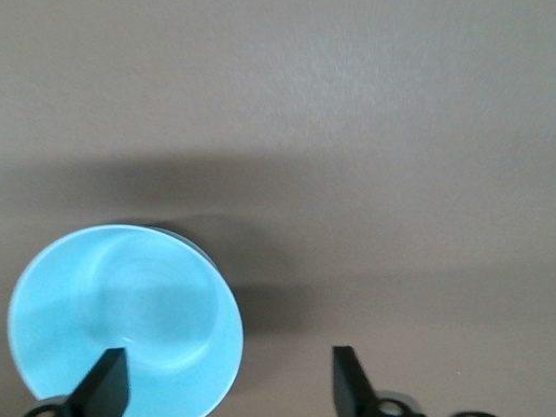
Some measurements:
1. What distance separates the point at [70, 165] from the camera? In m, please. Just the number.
0.235
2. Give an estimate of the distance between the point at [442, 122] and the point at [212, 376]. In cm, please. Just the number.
19.3
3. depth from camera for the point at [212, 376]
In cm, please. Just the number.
23.4
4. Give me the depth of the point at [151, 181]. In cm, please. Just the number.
23.8
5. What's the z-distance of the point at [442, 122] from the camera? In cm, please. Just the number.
23.9
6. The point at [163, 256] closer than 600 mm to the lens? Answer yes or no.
Yes.
